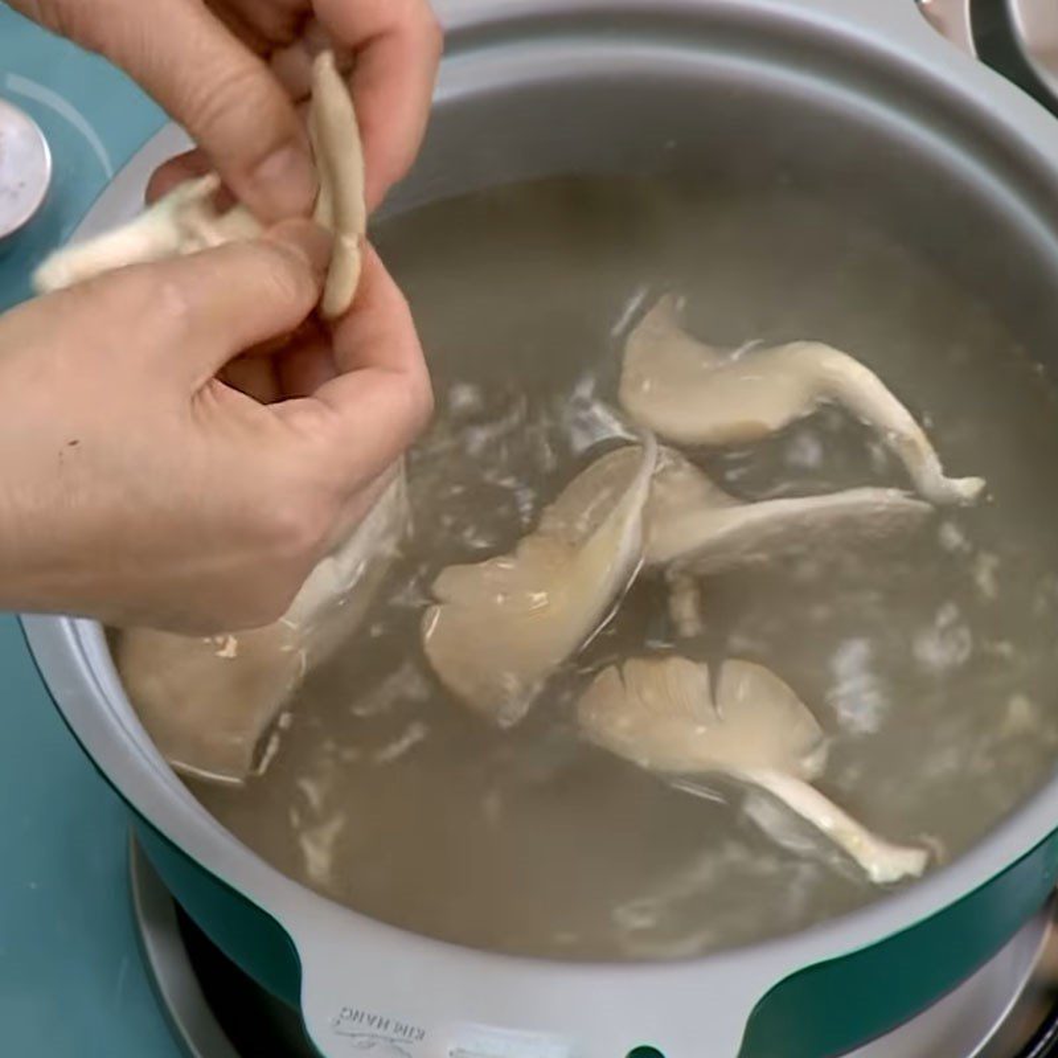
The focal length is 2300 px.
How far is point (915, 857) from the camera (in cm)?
43.9
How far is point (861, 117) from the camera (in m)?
0.502
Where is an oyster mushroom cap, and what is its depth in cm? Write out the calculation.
Position in the image: (725, 517)
Endpoints: (553, 504), (926, 517)
Size in pixels = sqrt((926 - 553)**2 + (517 - 504)**2) = 373 px
Real size ~ 8.0 cm
Distance from the camera = focal length * real size / size in pixels = 2300 * 8.0 / 373 = 49.3 cm
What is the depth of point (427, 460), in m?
0.515
